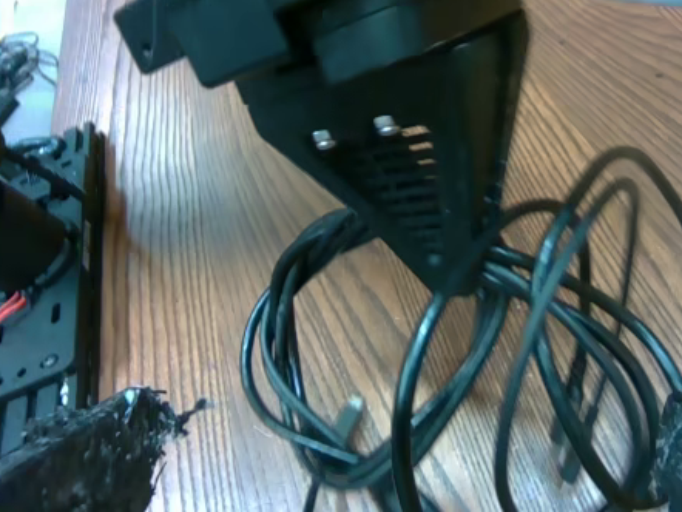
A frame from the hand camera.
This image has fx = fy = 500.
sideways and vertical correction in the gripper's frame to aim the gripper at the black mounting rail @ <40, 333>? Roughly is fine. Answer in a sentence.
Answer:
The sideways and vertical offset from the gripper's axis to the black mounting rail @ <40, 333> is 10 inches to the left and 5 inches down.
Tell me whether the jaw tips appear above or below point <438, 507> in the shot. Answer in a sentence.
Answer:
The jaw tips appear above point <438, 507> in the shot.
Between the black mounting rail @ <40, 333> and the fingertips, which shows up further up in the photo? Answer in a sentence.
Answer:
In the photo, the black mounting rail @ <40, 333> appears further up.
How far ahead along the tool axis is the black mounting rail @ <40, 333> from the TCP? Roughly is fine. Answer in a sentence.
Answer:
The approach-axis offset between the TCP and the black mounting rail @ <40, 333> is 8 inches.
